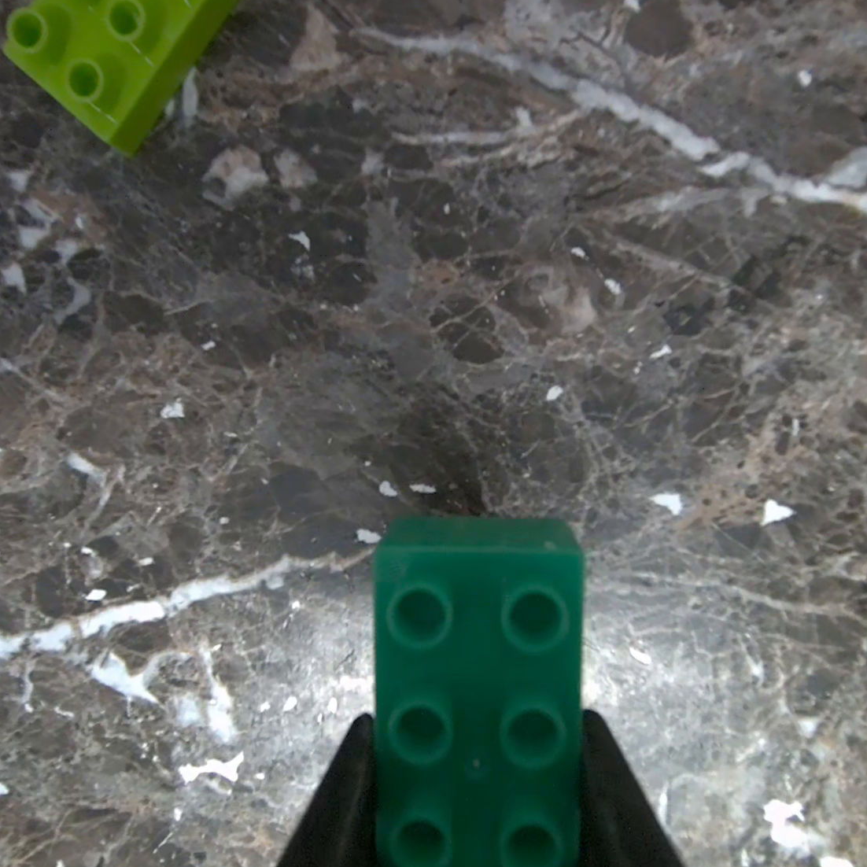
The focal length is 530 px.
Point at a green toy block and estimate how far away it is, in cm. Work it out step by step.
Location: (474, 582)
Edges: (375, 719), (581, 719)
Apparent size = 581 − 375 = 206 px
True size ≈ 3.0 cm
Distance from the camera = focal length × true size / apparent size = 530 × 3.0 / 206 = 7.7 cm
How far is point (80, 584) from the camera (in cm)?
14.5
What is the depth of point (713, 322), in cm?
13.7
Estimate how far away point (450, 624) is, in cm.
7.4
